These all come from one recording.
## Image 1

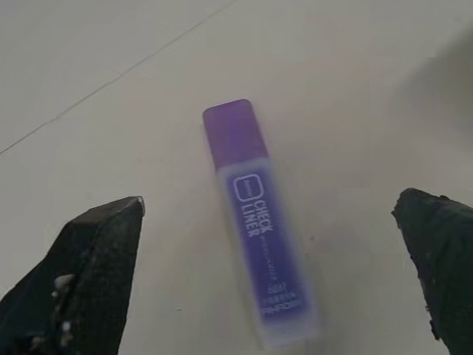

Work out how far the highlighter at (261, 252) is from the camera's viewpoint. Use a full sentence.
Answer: By my estimate, the highlighter at (261, 252) is 6.6 inches from the camera.
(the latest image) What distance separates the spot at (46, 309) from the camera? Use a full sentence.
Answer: The camera depth at the spot at (46, 309) is 2.4 inches.
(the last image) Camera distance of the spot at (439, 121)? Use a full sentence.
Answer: Relative to the camera, the spot at (439, 121) sits at a depth of 7.8 inches.
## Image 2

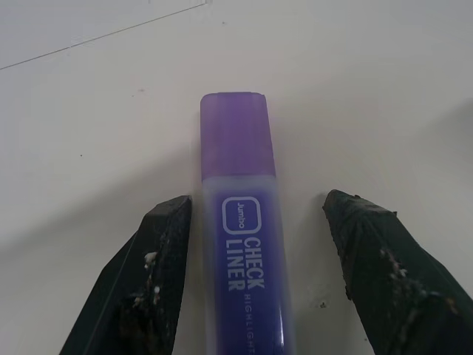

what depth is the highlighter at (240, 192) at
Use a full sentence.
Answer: Seen from the camera, the highlighter at (240, 192) lies at a depth of 3.7 inches.
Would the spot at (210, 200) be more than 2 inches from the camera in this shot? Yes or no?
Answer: Yes
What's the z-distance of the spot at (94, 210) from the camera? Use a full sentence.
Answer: From the lens, the spot at (94, 210) is about 4.1 inches away.
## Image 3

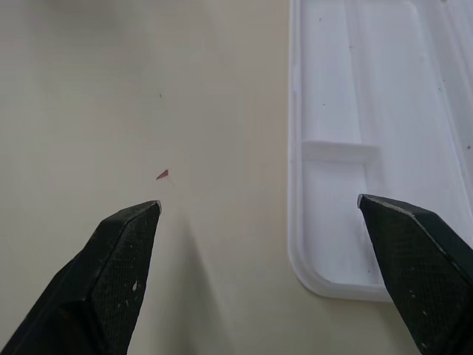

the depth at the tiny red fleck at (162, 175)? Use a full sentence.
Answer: Relative to the camera, the tiny red fleck at (162, 175) sits at a depth of 5.7 inches.
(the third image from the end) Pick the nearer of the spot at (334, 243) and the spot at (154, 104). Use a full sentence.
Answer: Checking the spot at (334, 243) against the spot at (154, 104), the one with less depth is the spot at (334, 243).
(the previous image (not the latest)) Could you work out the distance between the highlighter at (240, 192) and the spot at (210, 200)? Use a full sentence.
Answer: As the crow flies, the highlighter at (240, 192) to the spot at (210, 200) is 0.4 inches.
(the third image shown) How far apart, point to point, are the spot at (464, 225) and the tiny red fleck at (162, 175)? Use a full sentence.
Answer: The direct distance between the spot at (464, 225) and the tiny red fleck at (162, 175) works out to 5.7 inches.
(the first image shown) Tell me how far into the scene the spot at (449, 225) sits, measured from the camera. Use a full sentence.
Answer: The spot at (449, 225) lies at roughly 3.1 inches from the camera.
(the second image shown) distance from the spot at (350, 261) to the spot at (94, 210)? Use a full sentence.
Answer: Between the spot at (350, 261) and the spot at (94, 210), the distance is 3.5 inches.
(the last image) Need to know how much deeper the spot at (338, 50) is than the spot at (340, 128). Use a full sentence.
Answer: Behind the spot at (340, 128), at a greater camera distance, sits the spot at (338, 50), by 1.0 inches.
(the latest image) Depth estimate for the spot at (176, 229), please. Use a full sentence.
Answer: In camera coordinates, the spot at (176, 229) has a depth of 5.2 inches.
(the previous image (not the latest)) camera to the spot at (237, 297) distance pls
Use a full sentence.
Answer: The spot at (237, 297) is at a depth of 3.2 inches.
